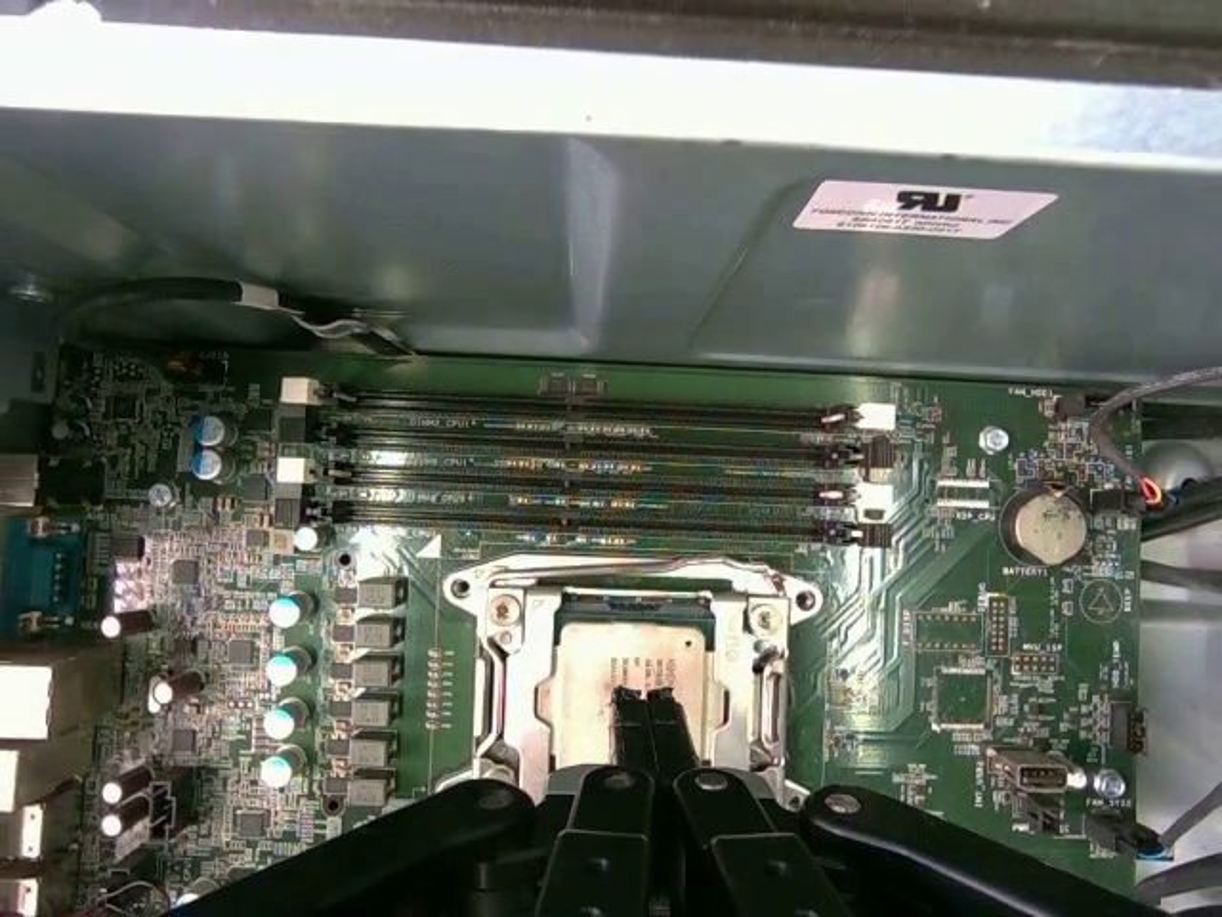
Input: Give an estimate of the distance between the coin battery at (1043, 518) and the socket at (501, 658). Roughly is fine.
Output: 15 centimeters
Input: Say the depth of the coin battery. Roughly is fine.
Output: 21 centimeters
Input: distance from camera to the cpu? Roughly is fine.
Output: 20 centimeters
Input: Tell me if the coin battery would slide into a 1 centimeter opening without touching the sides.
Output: no
